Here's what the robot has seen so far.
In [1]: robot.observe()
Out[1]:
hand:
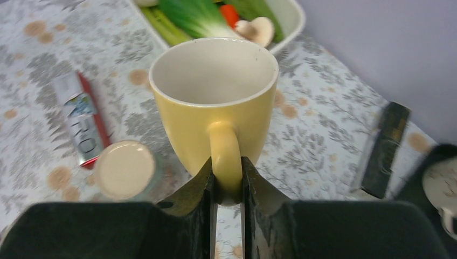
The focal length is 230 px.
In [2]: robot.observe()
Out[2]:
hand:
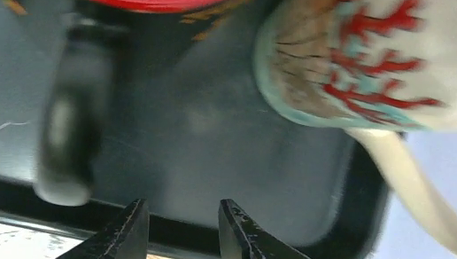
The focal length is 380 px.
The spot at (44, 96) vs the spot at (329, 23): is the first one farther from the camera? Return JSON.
{"estimate": true}

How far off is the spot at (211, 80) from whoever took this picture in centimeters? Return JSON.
{"estimate_cm": 21.3}

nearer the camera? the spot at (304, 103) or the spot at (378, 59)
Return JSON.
{"estimate": "spot at (378, 59)"}

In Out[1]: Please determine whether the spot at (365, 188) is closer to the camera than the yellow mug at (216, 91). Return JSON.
{"estimate": false}

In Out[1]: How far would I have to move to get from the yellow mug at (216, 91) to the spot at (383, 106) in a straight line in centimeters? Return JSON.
{"estimate_cm": 43.6}

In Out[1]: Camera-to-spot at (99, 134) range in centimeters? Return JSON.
{"estimate_cm": 40.4}

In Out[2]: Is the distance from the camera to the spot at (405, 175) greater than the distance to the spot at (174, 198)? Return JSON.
{"estimate": false}

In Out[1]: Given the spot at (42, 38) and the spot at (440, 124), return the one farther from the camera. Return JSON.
{"estimate": "spot at (42, 38)"}

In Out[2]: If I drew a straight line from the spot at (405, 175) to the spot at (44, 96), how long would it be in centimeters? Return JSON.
{"estimate_cm": 17.1}

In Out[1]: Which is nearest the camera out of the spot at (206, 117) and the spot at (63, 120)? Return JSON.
{"estimate": "spot at (206, 117)"}

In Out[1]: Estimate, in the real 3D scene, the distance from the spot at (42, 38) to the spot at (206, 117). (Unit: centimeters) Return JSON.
{"estimate_cm": 59.9}

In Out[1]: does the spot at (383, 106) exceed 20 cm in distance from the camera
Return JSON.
{"estimate": true}

